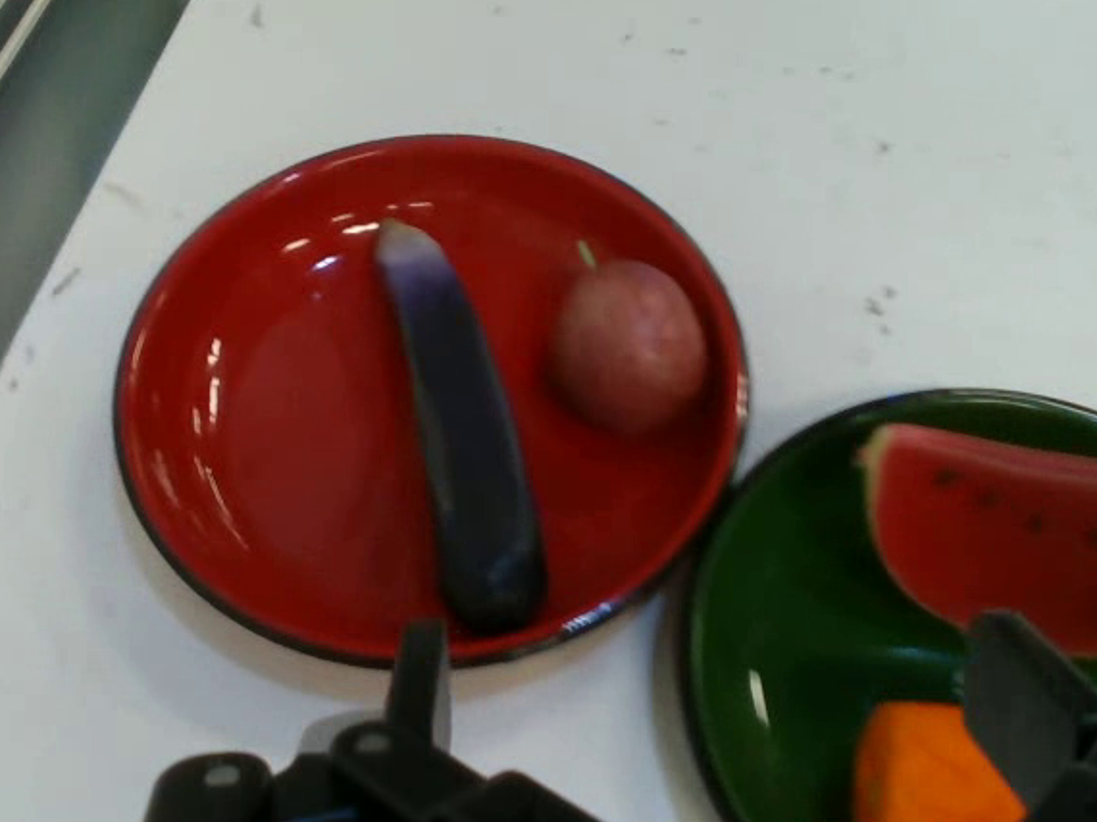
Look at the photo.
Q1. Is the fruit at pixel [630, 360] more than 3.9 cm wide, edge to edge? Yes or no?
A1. Yes.

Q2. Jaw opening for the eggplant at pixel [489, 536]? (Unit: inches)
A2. 1.3 in.

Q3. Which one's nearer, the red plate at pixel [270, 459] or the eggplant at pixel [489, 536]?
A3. The eggplant.

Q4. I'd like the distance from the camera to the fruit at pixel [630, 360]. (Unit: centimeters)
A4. 42.6 cm.

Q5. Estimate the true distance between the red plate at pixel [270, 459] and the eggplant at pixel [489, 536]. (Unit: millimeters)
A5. 111 mm.

